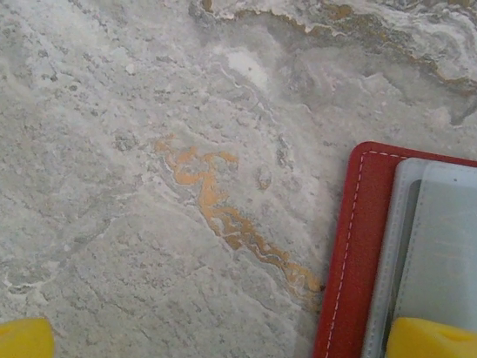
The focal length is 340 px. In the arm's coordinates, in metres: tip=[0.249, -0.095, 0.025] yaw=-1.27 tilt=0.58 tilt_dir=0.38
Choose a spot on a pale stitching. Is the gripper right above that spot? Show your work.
Pale stitching: pixel (366, 152)
Spot straight below the gripper: (222, 327)
Error right in the picture ~ 0.046 m
Error up in the picture ~ 0.054 m
Picture right, in the arm's axes = (cos(yaw), sin(yaw)) = (cos(-1.27), sin(-1.27)) = (0.296, -0.955)
Picture up, in the arm's axes = (-sin(yaw), cos(yaw)) = (0.955, 0.296)
Move = error right * picture right + error up * picture up = 0.046 * (0.296, -0.955) + 0.054 * (0.955, 0.296) = (0.065, -0.028) m
New position = tip + move = (0.249, -0.095) + (0.065, -0.028) = (0.314, -0.123) m
Distance to move = sqrt(0.065**2 + (-0.028)**2) = 0.071 m
Lined up (within 0.02 m)? 0.071 >= 0.02, so no
